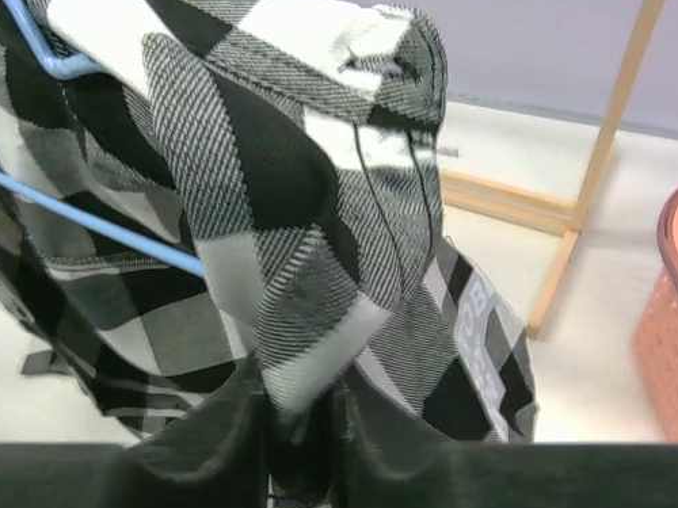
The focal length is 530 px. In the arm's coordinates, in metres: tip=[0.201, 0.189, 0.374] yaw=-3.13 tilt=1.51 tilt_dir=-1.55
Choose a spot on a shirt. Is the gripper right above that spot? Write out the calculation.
Shirt: pixel (261, 119)
Spot straight below the gripper: (300, 353)
Error right in the image ≈ 0.008 m (as if seen from straight overhead; perspective puts the point's pixel left of the landing spot)
Error up in the image ≈ 0.006 m
Image right, in the arm's axes = (cos(yaw), sin(yaw)) = (cos(-3.13), sin(-3.13)) = (-1.000, -0.012)
Image up, in the arm's axes = (-sin(yaw), cos(yaw)) = (0.012, -1.000)
Move = error right × image right + error up × image up = 0.008 × (-1.000, -0.012) + 0.006 × (0.012, -1.000) = (-0.008, -0.006) m
Target = tip + move = (0.201, 0.189) + (-0.008, -0.006) = (0.193, 0.183) m
Length of the move = √((-0.008)² + (-0.006)²) = 0.010 m
Lined up (within 0.02 m)? 0.010 < 0.02, so yes
